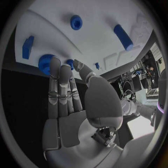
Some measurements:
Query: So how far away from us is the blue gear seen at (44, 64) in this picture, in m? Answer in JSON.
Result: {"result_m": 0.087}
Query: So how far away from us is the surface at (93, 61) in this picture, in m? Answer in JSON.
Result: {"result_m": 0.155}
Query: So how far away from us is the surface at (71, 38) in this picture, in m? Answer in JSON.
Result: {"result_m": 0.070}
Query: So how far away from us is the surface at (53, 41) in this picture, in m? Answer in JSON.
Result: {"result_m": 0.063}
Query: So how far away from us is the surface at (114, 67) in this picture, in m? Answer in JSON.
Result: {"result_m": 0.233}
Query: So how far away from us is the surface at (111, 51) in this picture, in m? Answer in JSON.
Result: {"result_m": 0.122}
